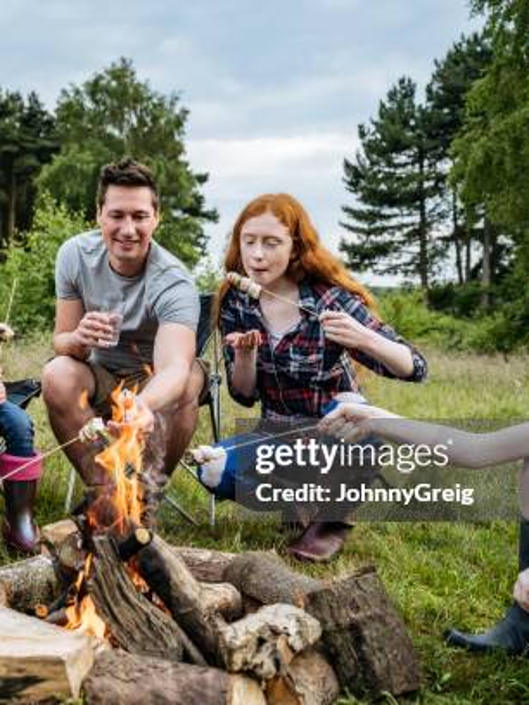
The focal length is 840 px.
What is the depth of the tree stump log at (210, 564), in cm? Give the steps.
Endpoints: (173, 546), (239, 555)
True span ≈ 23.6 cm
Span in pixels = √((239 − 173)² + (555 − 546)²) = 67 px
Depth = focal length × true span ÷ span in pixels = 840 × 23.6 ÷ 67 = 295.9 cm
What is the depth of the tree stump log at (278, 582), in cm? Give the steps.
Endpoints: (228, 562), (305, 605)
True span ≈ 28.4 cm
Span in pixels = √((305 − 228)² + (605 − 562)²) = 88 px
Depth = focal length × true span ÷ span in pixels = 840 × 28.4 ÷ 88 = 271.1 cm
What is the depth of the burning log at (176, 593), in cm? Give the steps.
Endpoints: (138, 550), (226, 665)
True span ≈ 42.5 cm
Span in pixels = √((226 − 138)² + (665 − 550)²) = 145 px
Depth = focal length × true span ÷ span in pixels = 840 × 42.5 ÷ 145 = 246.2 cm
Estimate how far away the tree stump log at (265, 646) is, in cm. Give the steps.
Endpoints: (227, 668), (318, 620)
True span ≈ 27.6 cm
Span in pixels = √((318 − 227)² + (668 − 620)²) = 103 px
Depth = focal length × true span ÷ span in pixels = 840 × 27.6 ÷ 103 = 225.1 cm
